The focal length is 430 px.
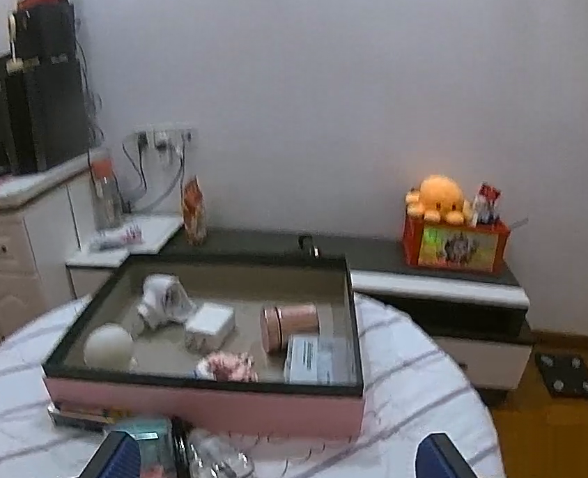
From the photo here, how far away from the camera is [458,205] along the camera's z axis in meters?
1.259

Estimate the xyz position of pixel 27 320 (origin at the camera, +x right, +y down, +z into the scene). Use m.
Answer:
(-0.874, 0.231, 1.199)

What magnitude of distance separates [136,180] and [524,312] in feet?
4.637

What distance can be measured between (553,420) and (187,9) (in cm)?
186.8

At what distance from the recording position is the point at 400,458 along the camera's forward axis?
0.303 m

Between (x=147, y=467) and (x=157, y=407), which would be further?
(x=157, y=407)

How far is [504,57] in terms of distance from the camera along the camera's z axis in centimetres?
123.8

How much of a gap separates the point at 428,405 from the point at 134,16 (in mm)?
1512

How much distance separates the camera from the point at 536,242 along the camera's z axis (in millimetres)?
1459

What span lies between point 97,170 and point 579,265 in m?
1.865

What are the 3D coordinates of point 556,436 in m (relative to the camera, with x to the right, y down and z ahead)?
(0.888, 0.601, 1.122)

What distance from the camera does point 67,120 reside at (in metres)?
1.300

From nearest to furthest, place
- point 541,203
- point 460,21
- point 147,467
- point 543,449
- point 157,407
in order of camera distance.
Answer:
point 147,467 → point 157,407 → point 543,449 → point 460,21 → point 541,203

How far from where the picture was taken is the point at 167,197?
5.100 ft

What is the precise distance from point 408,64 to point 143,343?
1230 mm

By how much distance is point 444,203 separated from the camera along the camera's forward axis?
1252 millimetres

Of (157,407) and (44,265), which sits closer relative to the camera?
(157,407)

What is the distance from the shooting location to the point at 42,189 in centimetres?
114.0

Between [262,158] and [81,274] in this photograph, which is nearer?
[81,274]

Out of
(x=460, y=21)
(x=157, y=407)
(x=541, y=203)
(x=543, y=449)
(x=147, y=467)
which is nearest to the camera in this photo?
(x=147, y=467)

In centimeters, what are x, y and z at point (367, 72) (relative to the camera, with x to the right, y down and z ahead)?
(23.9, -55.3, 132.8)

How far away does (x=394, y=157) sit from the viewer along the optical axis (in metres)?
1.424

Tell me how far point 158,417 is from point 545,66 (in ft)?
5.041
